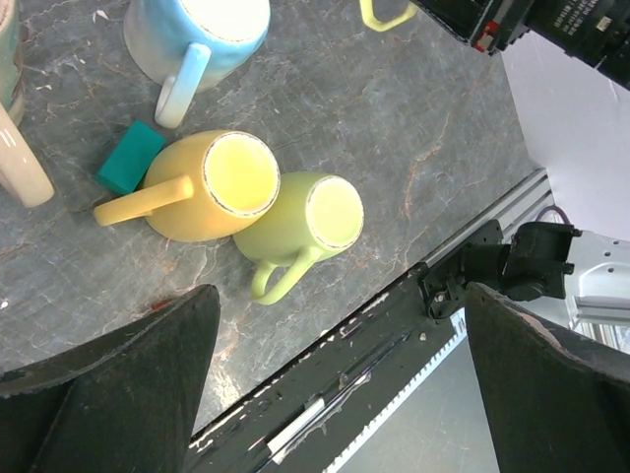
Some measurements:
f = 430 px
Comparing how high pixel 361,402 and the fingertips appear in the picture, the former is lower.
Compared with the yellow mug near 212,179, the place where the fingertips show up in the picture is lower.
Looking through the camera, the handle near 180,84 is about 30 centimeters away.
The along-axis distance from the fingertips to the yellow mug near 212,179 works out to 12 centimeters.
